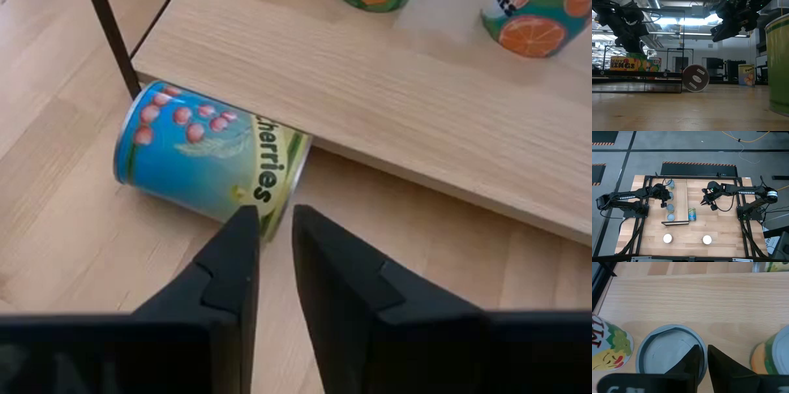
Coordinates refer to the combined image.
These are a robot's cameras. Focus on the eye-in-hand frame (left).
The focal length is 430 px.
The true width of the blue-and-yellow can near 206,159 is 0.062 m.
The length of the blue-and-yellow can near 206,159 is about 0.097 m.
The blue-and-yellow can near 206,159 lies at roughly 0.225 m from the camera.
